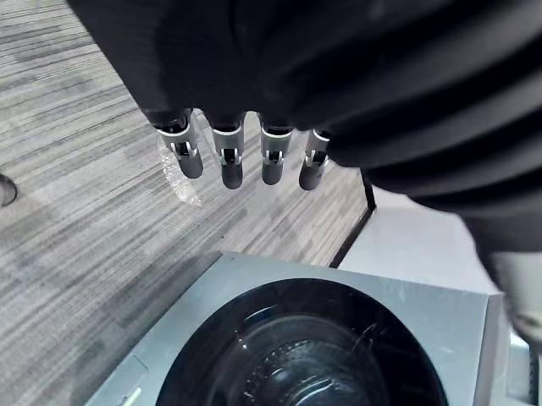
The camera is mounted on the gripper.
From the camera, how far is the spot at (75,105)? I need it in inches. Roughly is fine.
21 inches
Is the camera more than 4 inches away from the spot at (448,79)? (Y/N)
N
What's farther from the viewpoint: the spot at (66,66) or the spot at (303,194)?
The spot at (303,194)
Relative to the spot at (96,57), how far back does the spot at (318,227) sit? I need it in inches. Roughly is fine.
24 inches
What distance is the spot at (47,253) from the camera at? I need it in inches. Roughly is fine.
20 inches
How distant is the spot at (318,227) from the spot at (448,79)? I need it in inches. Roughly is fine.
44 inches
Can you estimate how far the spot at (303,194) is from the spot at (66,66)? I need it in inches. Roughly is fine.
32 inches
